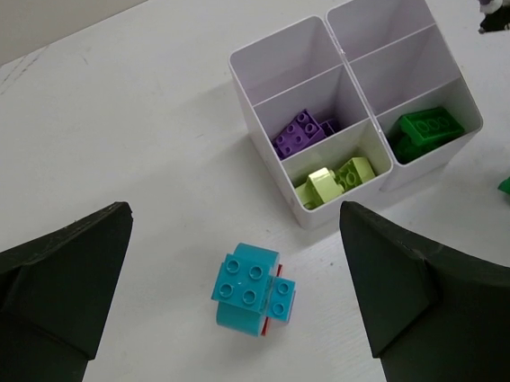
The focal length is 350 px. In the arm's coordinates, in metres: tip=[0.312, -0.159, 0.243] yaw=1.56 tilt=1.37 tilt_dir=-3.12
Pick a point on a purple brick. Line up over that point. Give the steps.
Purple brick: at (302, 132)
Going straight down, the gripper lands at: (257, 261)
Gap right in the picture ~ 0.041 m
Gap up in the picture ~ 0.139 m
Picture right, in the arm's axes = (cos(yaw), sin(yaw)) = (cos(1.56), sin(1.56)) = (0.011, 1.000)
Picture up, in the arm's axes = (-sin(yaw), cos(yaw)) = (-1.000, 0.011)
Move = gap right * picture right + gap up * picture up = 0.041 * (0.011, 1.000) + 0.139 * (-1.000, 0.011) = (-0.139, 0.043) m
Target = tip + move = (0.312, -0.159) + (-0.139, 0.043) = (0.173, -0.116) m
Distance to move = sqrt((-0.139)**2 + 0.043**2) = 0.145 m
Lined up to begin with (within 0.02 m)? 0.145 >= 0.02, so no
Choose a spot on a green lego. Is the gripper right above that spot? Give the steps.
Green lego: at (356, 171)
Going straight down, the gripper lands at: (257, 261)
Gap right in the picture ~ 0.092 m
Gap up in the picture ~ 0.103 m
Picture right, in the arm's axes = (cos(yaw), sin(yaw)) = (cos(1.56), sin(1.56)) = (0.011, 1.000)
Picture up, in the arm's axes = (-sin(yaw), cos(yaw)) = (-1.000, 0.011)
Move = gap right * picture right + gap up * picture up = 0.092 * (0.011, 1.000) + 0.103 * (-1.000, 0.011) = (-0.102, 0.093) m
Target = tip + move = (0.312, -0.159) + (-0.102, 0.093) = (0.210, -0.066) m
Distance to move = sqrt((-0.102)**2 + 0.093**2) = 0.138 m
Lined up (within 0.02 m)? 0.138 >= 0.02, so no
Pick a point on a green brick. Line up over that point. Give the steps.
Green brick: at (430, 126)
Going straight down, the gripper lands at: (257, 261)
Gap right in the picture ~ 0.166 m
Gap up in the picture ~ 0.140 m
Picture right, in the arm's axes = (cos(yaw), sin(yaw)) = (cos(1.56), sin(1.56)) = (0.011, 1.000)
Picture up, in the arm's axes = (-sin(yaw), cos(yaw)) = (-1.000, 0.011)
Move = gap right * picture right + gap up * picture up = 0.166 * (0.011, 1.000) + 0.140 * (-1.000, 0.011) = (-0.138, 0.168) m
Target = tip + move = (0.312, -0.159) + (-0.138, 0.168) = (0.174, 0.009) m
Distance to move = sqrt((-0.138)**2 + 0.168**2) = 0.217 m
Lined up to begin with (within 0.02 m)? 0.217 >= 0.02, so no
